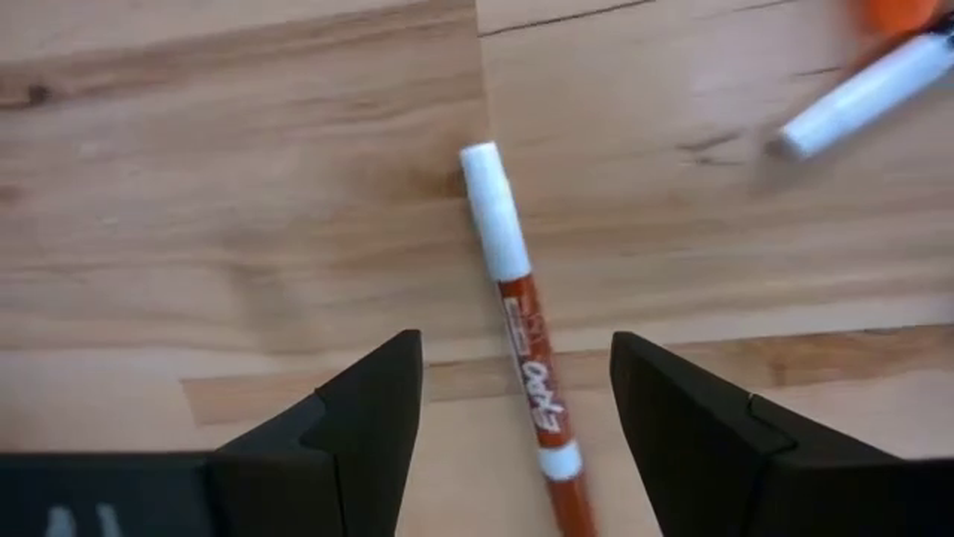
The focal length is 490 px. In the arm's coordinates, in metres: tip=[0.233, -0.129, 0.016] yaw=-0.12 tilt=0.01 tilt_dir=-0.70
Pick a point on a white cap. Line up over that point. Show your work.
White cap: pixel (497, 217)
Where the gripper would land: (520, 332)
Gap right in the picture ≈ -0.005 m
Gap up in the picture ≈ 0.029 m
Picture right, in the arm's axes = (cos(yaw), sin(yaw)) = (cos(-0.12), sin(-0.12)) = (0.993, -0.120)
Picture up, in the arm's axes = (-sin(yaw), cos(yaw)) = (0.120, 0.993)
Move = gap right * picture right + gap up * picture up = -0.005 * (0.993, -0.120) + 0.029 * (0.120, 0.993) = (-0.001, 0.029) m
Target = tip + move = (0.233, -0.129) + (-0.001, 0.029) = (0.232, -0.100) m
Distance to move = sqrt((-0.001)^2 + 0.029^2) = 0.029 m
Lined up to begin with (within 0.02 m)? 0.029 >= 0.02, so no
